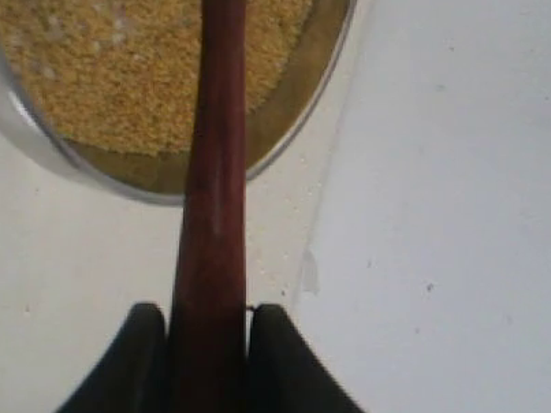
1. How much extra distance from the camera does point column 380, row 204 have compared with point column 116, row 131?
18.6 centimeters
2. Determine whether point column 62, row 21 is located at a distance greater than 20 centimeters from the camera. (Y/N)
N
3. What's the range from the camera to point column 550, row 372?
30.9 centimeters
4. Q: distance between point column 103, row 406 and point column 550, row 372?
26.9 centimeters
